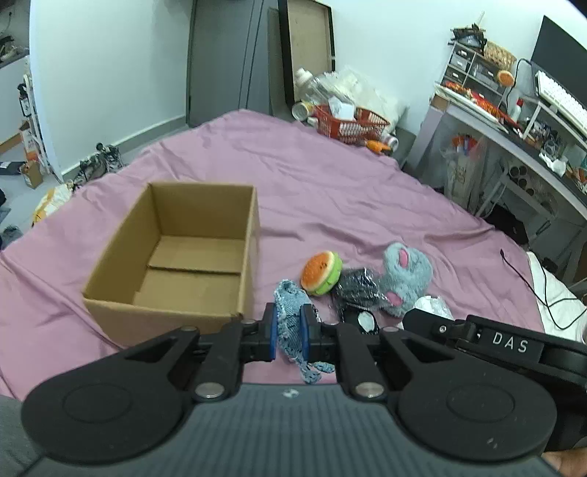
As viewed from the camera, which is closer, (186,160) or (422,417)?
(422,417)

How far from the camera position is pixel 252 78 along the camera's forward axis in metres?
1.216

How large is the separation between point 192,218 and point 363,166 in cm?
41.8

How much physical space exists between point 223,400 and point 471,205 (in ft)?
3.484

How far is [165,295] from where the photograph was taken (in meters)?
0.313

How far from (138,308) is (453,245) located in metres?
0.524

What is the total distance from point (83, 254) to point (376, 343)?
0.426m

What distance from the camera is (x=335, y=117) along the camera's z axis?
2.387 feet

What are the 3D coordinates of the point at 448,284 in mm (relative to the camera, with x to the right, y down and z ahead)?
(262, 66, 393)

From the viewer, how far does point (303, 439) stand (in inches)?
1.73

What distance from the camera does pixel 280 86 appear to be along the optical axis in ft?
2.574

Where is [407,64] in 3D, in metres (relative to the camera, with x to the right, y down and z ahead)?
(0.457, -0.700, 0.818)

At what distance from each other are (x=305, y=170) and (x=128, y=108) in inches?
49.85

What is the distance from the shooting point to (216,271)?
34.5 centimetres

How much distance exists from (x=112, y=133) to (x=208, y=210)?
1316 mm

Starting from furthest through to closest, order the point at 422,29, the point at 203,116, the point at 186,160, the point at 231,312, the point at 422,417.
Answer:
the point at 203,116 > the point at 422,29 > the point at 186,160 > the point at 231,312 > the point at 422,417

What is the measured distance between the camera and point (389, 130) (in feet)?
2.816

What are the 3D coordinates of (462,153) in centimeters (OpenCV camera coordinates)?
(60.2, -31.7, 77.7)

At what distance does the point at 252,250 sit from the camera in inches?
12.09

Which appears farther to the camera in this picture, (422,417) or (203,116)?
(203,116)

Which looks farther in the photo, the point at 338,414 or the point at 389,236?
the point at 389,236

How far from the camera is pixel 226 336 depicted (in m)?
0.088

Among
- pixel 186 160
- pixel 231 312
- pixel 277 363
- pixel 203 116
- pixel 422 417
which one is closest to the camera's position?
pixel 422 417
